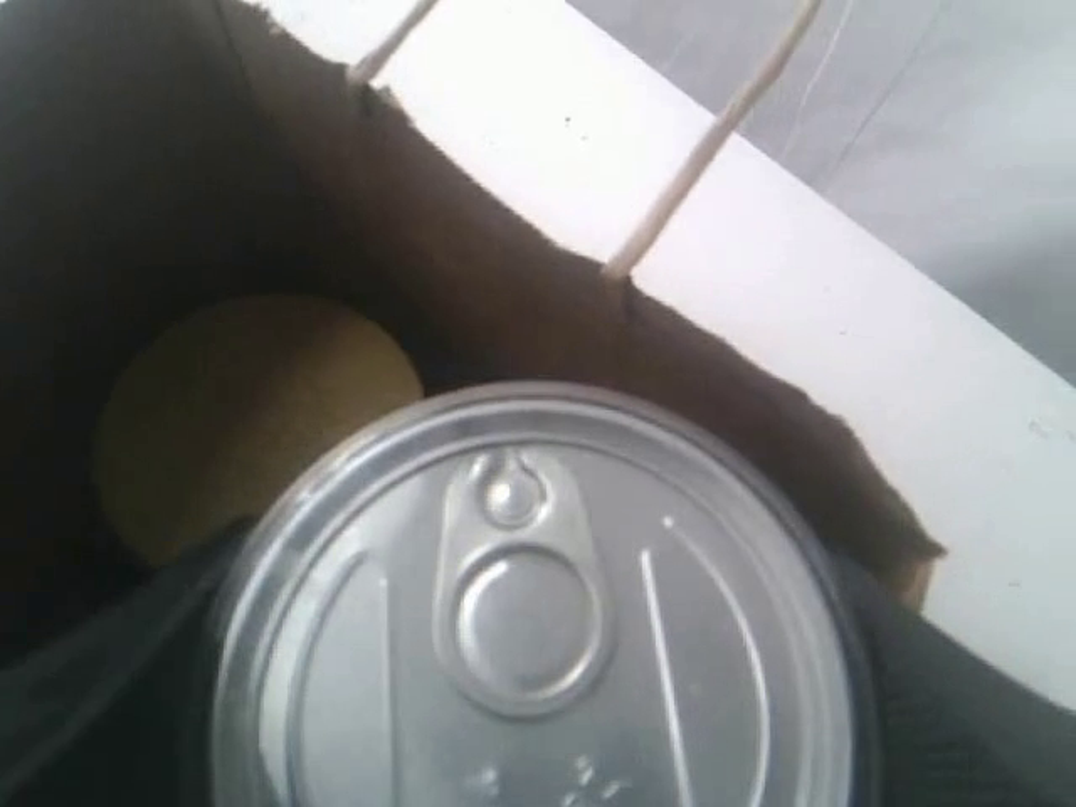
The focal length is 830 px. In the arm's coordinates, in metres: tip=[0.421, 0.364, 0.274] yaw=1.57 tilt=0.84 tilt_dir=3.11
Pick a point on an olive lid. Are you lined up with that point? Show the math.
Olive lid: pixel (237, 422)
Where the gripper would land, going straight down: (497, 728)
Error right in the picture ≈ -0.078 m
Error up in the picture ≈ 0.065 m
Picture right, in the arm's axes = (cos(yaw), sin(yaw)) = (cos(1.57), sin(1.57)) = (0.001, 1.000)
Picture up, in the arm's axes = (-sin(yaw), cos(yaw)) = (-1.000, 0.001)
Move = error right × picture right + error up × picture up = -0.078 × (0.001, 1.000) + 0.065 × (-1.000, 0.001) = (-0.065, -0.078) m
New position = tip + move = (0.421, 0.364) + (-0.065, -0.078) = (0.356, 0.286) m
Distance to move = √((-0.065)² + (-0.078)²) = 0.102 m
Lined up (within 0.02 m)? 0.102 ≥ 0.02, so no
